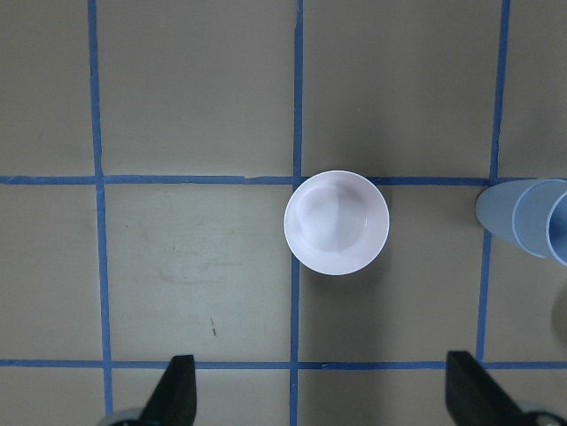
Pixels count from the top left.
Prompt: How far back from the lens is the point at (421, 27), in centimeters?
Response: Around 47.6 cm.

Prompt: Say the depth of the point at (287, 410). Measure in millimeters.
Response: I'd estimate 553 mm.

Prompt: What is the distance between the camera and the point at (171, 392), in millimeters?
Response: It's 120 mm away.

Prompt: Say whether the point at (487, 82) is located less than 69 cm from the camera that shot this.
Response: yep

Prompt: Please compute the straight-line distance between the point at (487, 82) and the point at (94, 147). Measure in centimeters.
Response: Roughly 47.5 cm.

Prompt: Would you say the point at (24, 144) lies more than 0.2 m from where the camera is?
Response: yep

